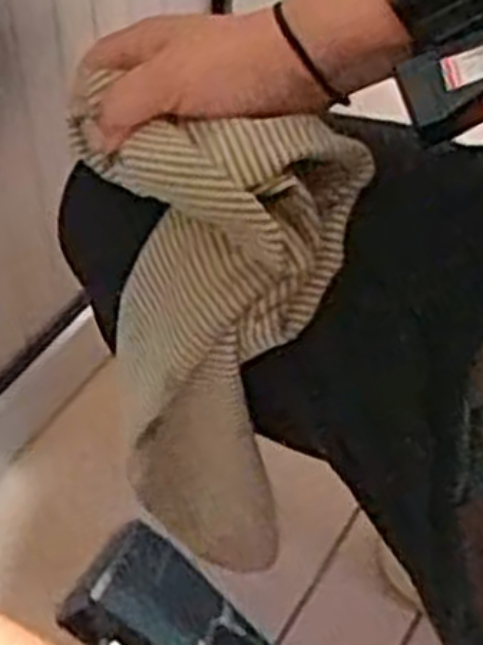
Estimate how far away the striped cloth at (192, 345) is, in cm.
55.7
